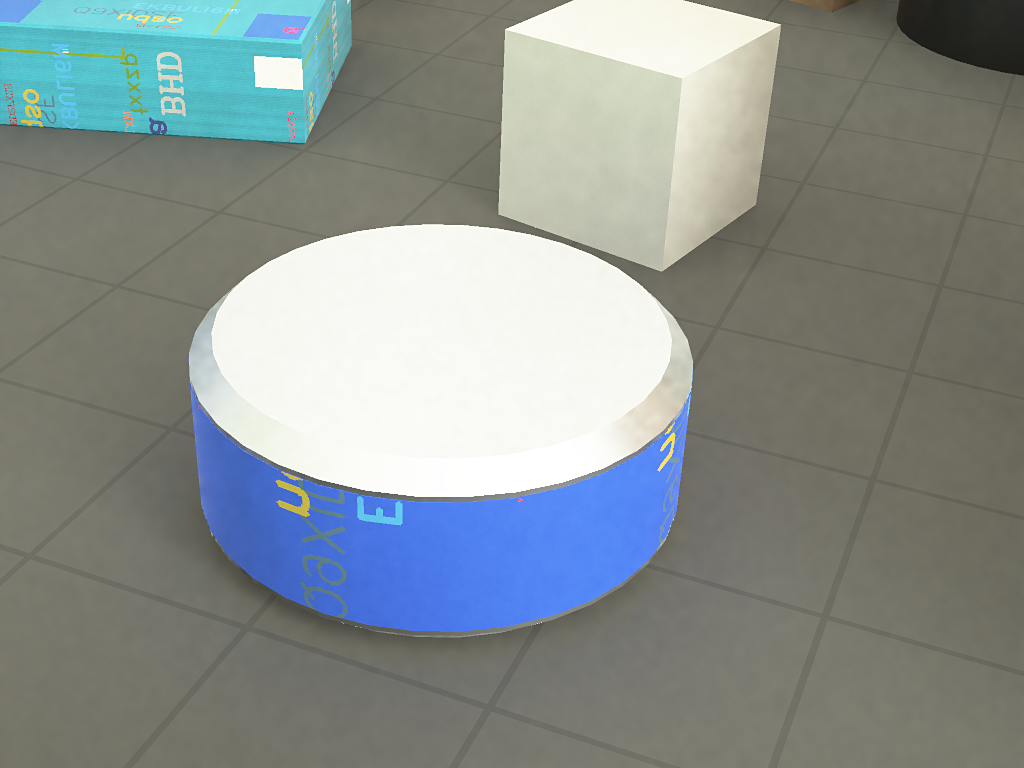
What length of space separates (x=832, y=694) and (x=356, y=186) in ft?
0.653

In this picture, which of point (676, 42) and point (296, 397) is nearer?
point (296, 397)

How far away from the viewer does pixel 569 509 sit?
22.0 cm

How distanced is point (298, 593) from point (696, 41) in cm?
17.2

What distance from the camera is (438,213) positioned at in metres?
0.362

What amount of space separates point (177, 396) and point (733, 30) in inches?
6.14

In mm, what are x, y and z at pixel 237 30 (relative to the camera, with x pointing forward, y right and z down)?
(383, -72, -93)

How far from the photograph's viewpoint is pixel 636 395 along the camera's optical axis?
0.230m

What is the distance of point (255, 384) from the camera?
228mm

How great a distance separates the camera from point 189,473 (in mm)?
267

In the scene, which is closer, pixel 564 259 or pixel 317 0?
pixel 564 259

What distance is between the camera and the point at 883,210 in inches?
14.69

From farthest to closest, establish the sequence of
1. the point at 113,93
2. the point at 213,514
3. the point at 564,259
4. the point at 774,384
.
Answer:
the point at 113,93, the point at 774,384, the point at 564,259, the point at 213,514

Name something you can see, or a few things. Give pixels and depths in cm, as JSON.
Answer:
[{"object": "can", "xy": [439, 428], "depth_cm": 22.0}]

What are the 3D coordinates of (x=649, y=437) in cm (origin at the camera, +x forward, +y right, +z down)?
(22.7, 2.1, 0.8)

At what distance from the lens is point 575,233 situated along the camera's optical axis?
35.0 centimetres

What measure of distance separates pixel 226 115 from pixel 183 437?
14.1 cm

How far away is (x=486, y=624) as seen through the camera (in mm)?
227
